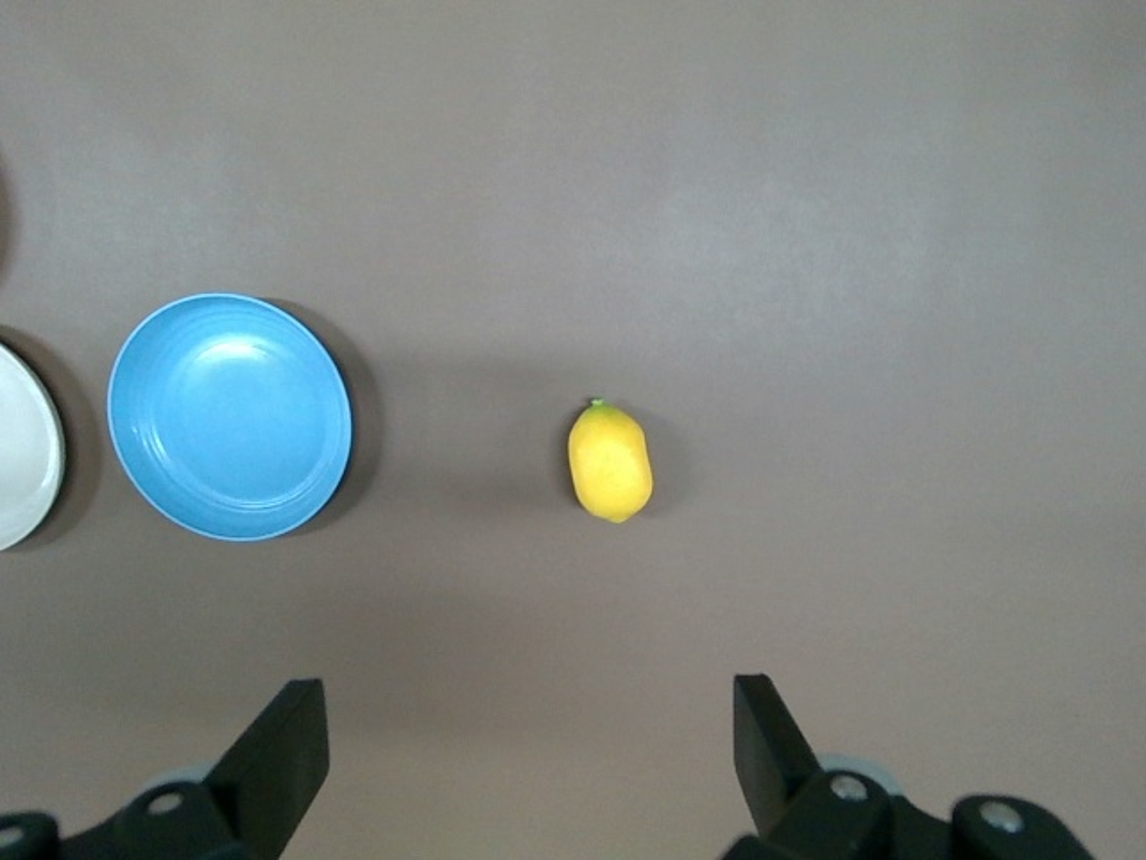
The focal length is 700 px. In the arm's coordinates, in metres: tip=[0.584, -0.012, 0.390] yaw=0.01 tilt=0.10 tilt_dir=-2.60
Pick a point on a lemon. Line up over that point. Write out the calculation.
Lemon: at (611, 466)
Spot straight below the gripper: (597, 438)
Offset right in the picture ≈ 0.010 m
Offset up in the picture ≈ -0.019 m
Picture right, in the arm's axes = (cos(yaw), sin(yaw)) = (cos(0.01), sin(0.01)) = (1.000, 0.010)
Picture up, in the arm's axes = (-sin(yaw), cos(yaw)) = (-0.010, 1.000)
Move = offset right × picture right + offset up × picture up = 0.010 × (1.000, 0.010) + (-0.019) × (-0.010, 1.000) = (0.010, -0.019) m
Goal = tip + move = (0.584, -0.012) + (0.010, -0.019) = (0.594, -0.031) m
Length of the move = √(0.010² + (-0.019)²) = 0.021 m
Lined up before the move (within 0.02 m)? 0.021 ≥ 0.02, so no
